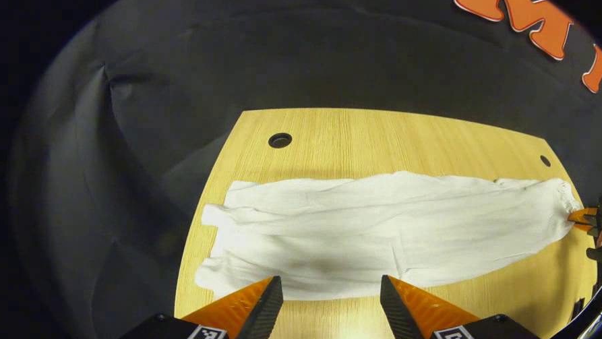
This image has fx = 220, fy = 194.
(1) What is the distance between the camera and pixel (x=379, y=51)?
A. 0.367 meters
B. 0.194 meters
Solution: A
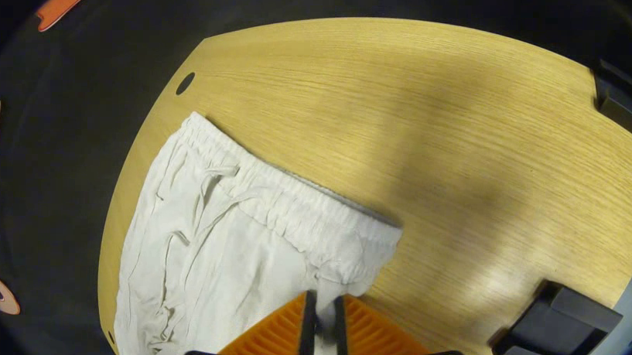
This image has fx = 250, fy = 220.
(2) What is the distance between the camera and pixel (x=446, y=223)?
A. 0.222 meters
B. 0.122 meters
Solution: B
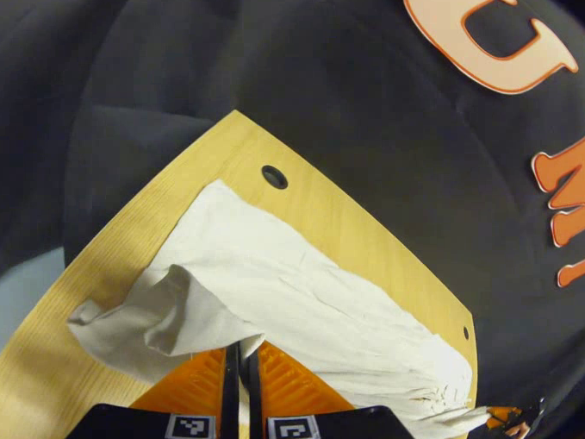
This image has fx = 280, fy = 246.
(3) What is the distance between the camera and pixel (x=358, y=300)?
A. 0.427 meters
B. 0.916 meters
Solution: A
